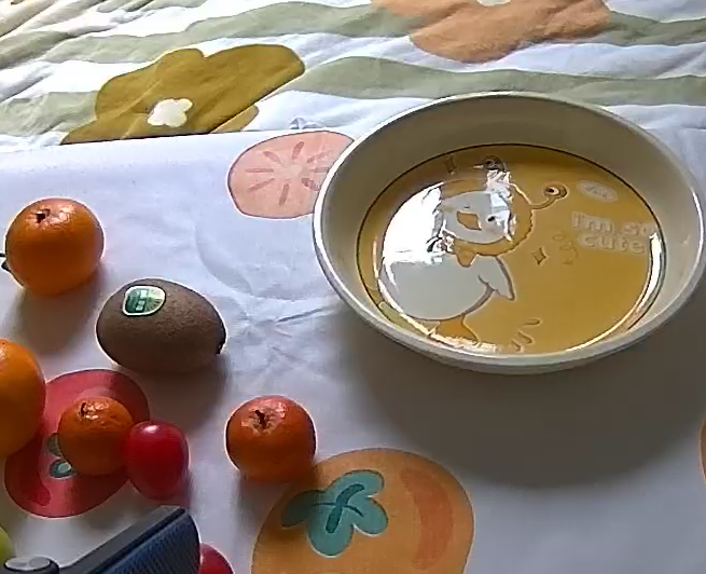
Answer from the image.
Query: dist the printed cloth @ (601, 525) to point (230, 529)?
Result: 0.157m
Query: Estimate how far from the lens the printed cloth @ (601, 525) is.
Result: 0.310m
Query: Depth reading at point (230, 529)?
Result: 0.332m
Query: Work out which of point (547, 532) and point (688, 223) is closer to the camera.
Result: Point (547, 532)
